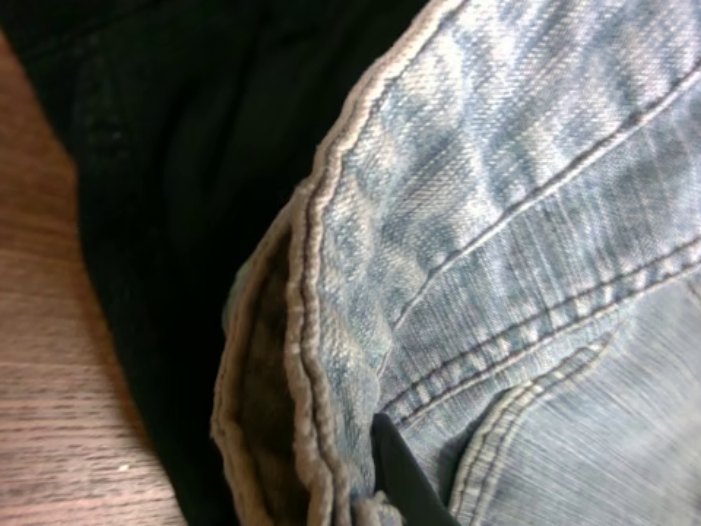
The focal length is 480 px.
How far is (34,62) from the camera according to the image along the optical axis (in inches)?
3.86

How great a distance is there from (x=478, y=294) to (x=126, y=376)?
0.343 feet

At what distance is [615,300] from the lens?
0.513ft

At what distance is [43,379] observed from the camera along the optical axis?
11.3 centimetres

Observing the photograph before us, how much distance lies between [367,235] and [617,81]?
0.092 metres

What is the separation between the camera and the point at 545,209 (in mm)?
146

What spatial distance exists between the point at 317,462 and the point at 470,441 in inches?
4.05

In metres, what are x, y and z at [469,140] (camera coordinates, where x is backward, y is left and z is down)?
(-0.126, -0.031, -0.032)

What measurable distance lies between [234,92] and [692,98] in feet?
0.453

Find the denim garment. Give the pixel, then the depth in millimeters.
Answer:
(565, 219), 148 millimeters

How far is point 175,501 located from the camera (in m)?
0.147

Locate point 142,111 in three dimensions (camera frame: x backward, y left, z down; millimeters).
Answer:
(-109, 48, -35)

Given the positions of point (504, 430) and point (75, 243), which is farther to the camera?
point (504, 430)

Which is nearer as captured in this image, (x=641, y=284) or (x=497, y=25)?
(x=497, y=25)

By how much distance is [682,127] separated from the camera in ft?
0.489

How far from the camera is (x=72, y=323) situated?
11.5 centimetres

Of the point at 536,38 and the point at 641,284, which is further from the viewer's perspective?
the point at 641,284

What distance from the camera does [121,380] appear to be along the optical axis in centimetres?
12.7
